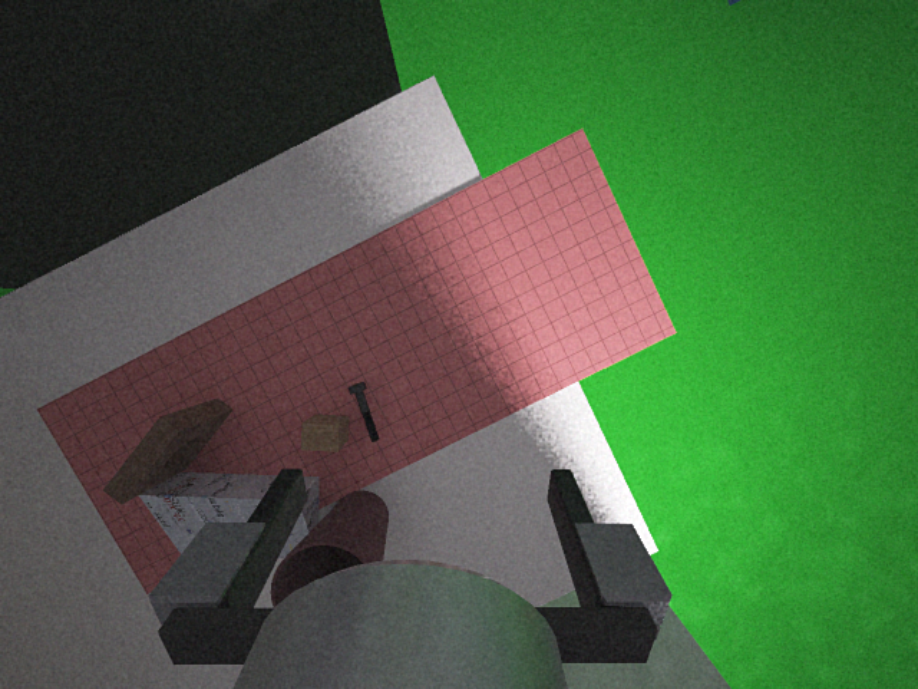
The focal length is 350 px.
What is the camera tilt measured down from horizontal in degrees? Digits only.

86

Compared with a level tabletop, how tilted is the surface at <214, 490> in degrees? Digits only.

89

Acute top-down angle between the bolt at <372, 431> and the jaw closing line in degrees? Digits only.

72

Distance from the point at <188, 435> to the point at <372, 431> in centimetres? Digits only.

17

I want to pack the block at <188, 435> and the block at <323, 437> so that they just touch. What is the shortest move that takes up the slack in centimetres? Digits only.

9

